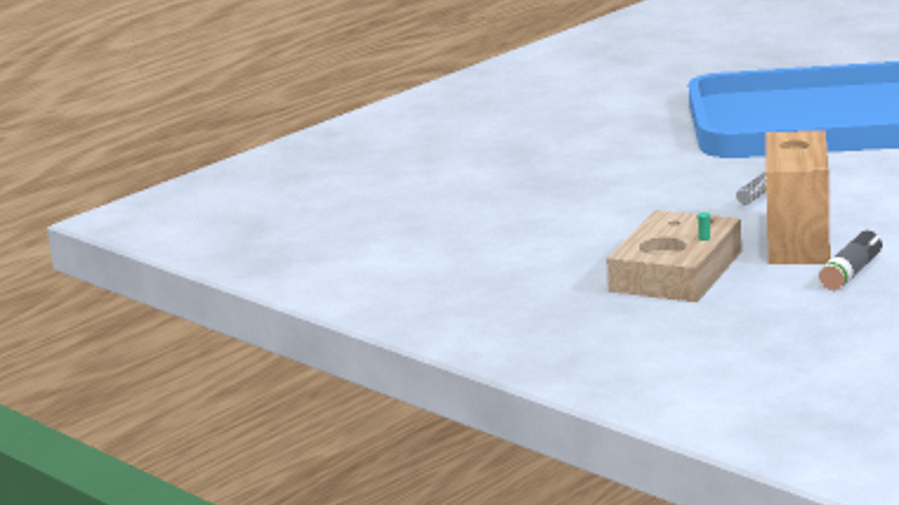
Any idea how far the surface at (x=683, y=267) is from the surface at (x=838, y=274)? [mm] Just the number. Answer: 78
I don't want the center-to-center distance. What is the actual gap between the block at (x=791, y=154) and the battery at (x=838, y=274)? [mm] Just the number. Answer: 7
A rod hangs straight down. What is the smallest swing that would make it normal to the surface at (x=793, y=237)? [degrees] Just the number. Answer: 90
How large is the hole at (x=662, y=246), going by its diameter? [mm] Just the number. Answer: 24
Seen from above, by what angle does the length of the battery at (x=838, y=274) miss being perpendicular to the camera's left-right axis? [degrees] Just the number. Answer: 35
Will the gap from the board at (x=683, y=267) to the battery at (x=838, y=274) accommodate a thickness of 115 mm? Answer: Nope.
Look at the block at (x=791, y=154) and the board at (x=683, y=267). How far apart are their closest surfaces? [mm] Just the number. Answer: 14
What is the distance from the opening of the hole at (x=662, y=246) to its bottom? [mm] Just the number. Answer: 7
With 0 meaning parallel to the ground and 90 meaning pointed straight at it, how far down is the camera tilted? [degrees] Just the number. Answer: 22
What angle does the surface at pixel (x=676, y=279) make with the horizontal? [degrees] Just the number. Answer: 89
